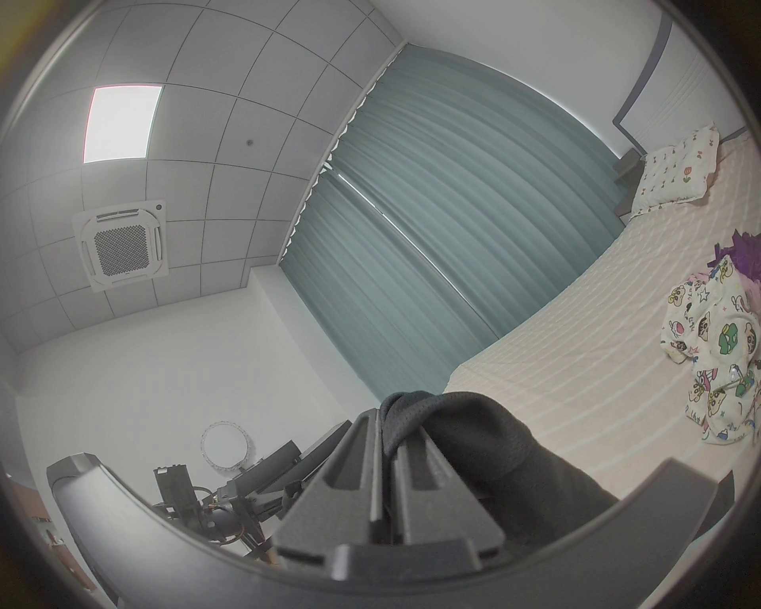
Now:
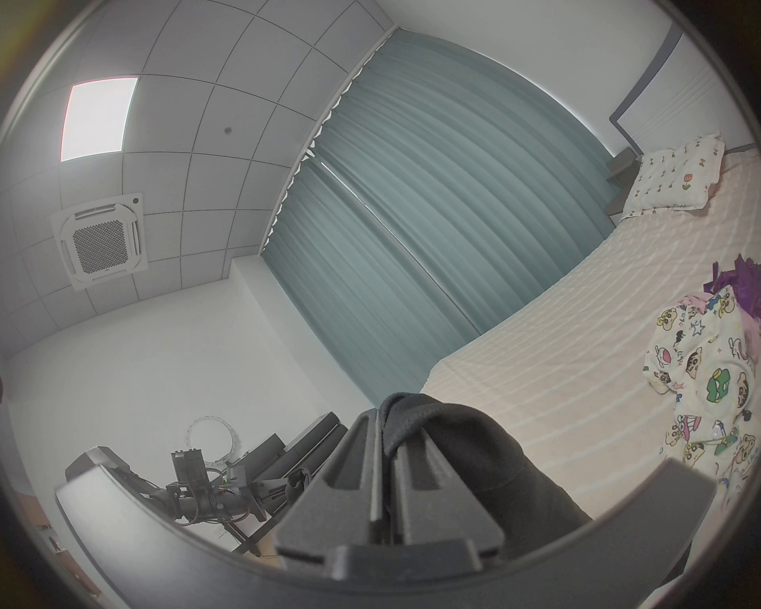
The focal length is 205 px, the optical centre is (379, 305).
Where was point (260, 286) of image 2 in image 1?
[278, 295]
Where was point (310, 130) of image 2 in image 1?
[327, 143]
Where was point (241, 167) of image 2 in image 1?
[262, 178]
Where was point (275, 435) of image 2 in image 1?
[291, 442]
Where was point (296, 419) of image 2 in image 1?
[313, 427]
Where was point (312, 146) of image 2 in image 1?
[329, 159]
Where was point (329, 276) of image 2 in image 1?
[347, 285]
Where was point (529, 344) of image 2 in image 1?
[550, 341]
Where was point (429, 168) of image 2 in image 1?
[444, 178]
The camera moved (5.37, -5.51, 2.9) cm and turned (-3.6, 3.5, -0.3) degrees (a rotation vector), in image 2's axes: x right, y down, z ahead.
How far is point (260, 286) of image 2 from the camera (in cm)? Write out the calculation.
Match in image 1: (278, 295)
Lens distortion: too large to triangulate
Depth by eye ≈ 249.3 cm
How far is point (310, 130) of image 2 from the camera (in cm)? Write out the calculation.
Match in image 1: (327, 143)
Lens distortion: too large to triangulate
Depth by eye ≈ 171.8 cm
